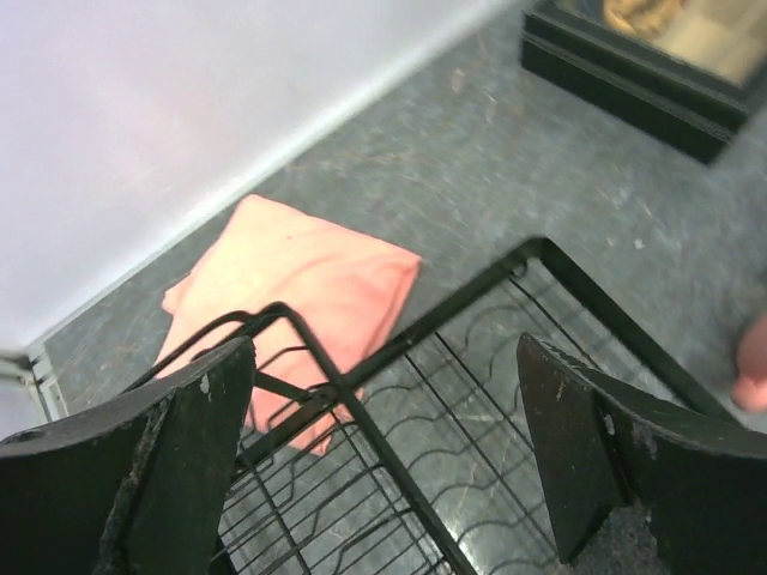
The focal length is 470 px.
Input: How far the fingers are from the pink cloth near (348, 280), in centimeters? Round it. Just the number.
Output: 35
